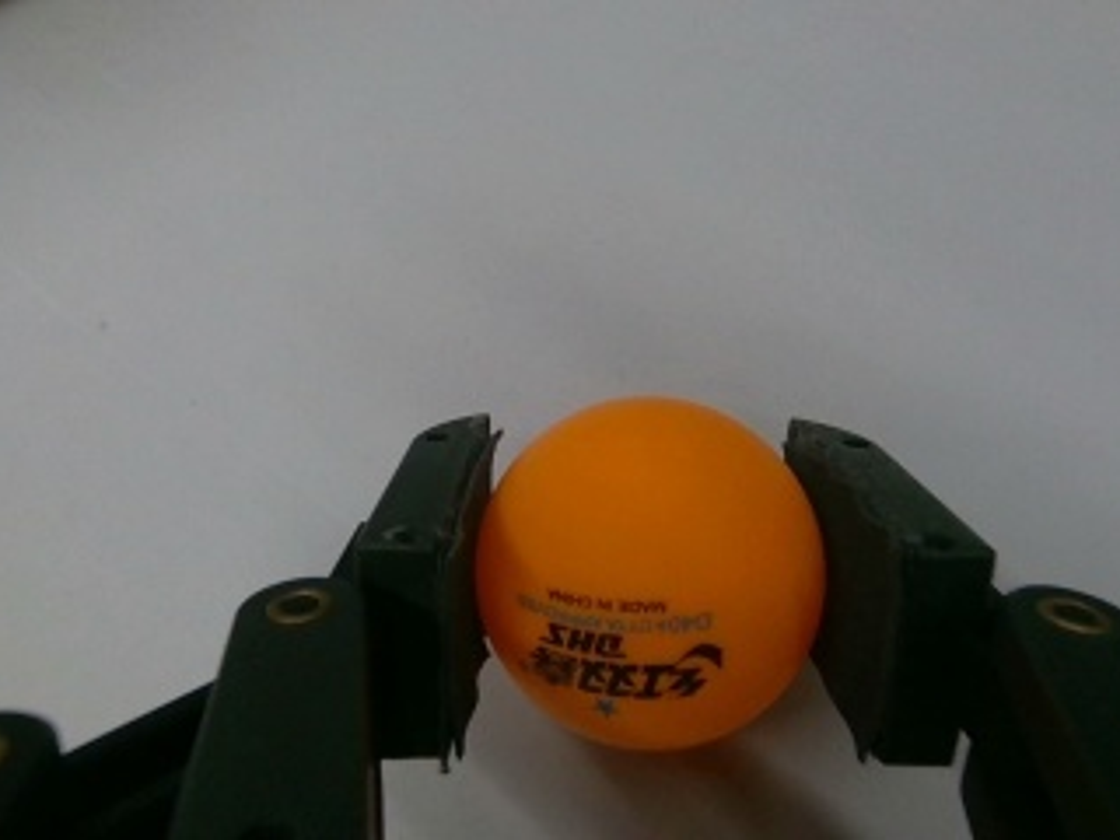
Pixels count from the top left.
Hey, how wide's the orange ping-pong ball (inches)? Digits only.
1.3
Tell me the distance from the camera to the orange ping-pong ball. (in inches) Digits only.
2.5
